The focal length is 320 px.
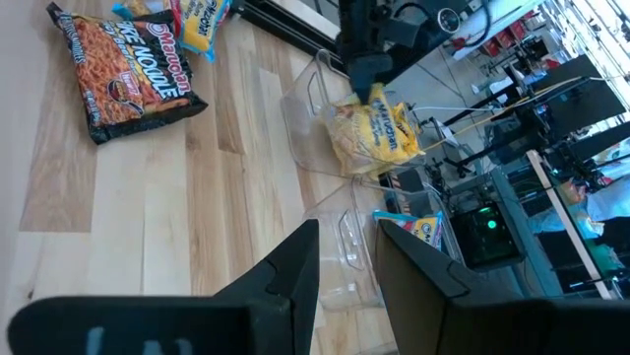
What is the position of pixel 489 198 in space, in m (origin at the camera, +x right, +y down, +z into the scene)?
(1.583, 0.182, 3.005)

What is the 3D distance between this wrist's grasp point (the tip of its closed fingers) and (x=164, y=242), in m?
0.270

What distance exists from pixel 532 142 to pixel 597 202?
755 mm

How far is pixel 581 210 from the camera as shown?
2.692 m

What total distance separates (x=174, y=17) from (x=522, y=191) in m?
3.291

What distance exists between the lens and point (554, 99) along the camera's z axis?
282.6cm

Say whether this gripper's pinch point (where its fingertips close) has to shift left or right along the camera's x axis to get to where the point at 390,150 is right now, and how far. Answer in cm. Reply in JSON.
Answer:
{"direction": "right", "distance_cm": 10.6}

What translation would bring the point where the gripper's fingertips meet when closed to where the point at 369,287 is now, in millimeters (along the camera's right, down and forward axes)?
(63, 156, 402)

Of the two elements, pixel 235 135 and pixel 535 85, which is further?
pixel 535 85

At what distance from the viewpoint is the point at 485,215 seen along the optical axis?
9.124ft

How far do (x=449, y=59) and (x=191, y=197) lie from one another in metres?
5.275

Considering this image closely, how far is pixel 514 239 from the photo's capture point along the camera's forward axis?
2.609m

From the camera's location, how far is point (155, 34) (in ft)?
1.158

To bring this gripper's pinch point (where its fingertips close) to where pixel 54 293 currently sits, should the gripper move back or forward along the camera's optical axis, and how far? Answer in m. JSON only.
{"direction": "forward", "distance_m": 0.130}

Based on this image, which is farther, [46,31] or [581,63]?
[581,63]

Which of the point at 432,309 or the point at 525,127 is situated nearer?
the point at 432,309

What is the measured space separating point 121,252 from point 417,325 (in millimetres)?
297

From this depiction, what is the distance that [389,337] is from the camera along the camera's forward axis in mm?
492

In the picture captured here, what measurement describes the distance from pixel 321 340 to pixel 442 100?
4.214 metres

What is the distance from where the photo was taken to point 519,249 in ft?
8.450

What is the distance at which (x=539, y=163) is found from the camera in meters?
2.799

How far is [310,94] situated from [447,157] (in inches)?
128.02

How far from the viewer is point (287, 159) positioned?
0.500m

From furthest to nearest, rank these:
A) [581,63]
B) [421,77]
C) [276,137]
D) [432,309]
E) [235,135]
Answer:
[421,77] → [581,63] → [276,137] → [235,135] → [432,309]

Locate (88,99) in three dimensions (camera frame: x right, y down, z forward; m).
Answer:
(-0.225, -0.077, 0.297)

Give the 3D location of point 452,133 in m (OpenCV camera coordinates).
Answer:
(1.505, -0.540, 3.701)

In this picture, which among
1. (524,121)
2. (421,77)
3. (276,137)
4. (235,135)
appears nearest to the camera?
(235,135)
